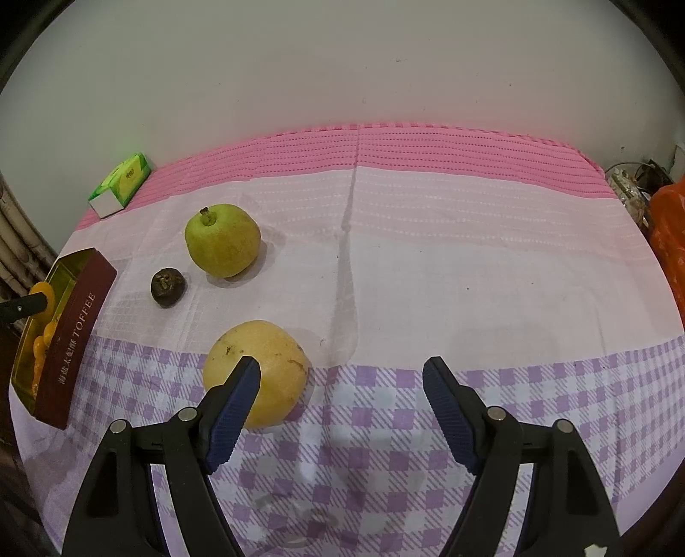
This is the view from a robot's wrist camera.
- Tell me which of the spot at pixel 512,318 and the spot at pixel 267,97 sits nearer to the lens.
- the spot at pixel 512,318
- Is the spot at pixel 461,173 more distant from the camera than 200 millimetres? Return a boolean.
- true
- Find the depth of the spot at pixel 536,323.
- 168 millimetres
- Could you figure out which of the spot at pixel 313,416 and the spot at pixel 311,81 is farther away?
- the spot at pixel 311,81
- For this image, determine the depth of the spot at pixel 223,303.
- 211 millimetres
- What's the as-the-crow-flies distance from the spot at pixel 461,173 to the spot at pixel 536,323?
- 211 millimetres
